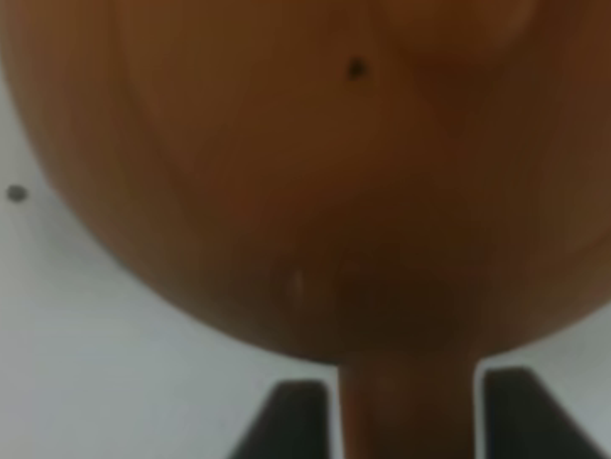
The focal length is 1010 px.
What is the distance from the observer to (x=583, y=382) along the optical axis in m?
0.165

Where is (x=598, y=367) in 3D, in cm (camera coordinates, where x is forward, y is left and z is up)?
(16.5, -4.7, -2.2)

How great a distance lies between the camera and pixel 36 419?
0.173 m

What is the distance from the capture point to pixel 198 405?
0.111 metres

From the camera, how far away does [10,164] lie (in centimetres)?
16.5

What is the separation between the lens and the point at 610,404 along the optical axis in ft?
0.342

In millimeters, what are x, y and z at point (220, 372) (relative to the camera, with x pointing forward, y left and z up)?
(169, 14, -23)

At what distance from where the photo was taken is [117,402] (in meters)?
0.171

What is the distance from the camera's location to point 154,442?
0.337ft

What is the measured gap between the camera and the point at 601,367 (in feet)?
0.540

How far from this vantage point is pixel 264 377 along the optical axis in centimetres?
16.9
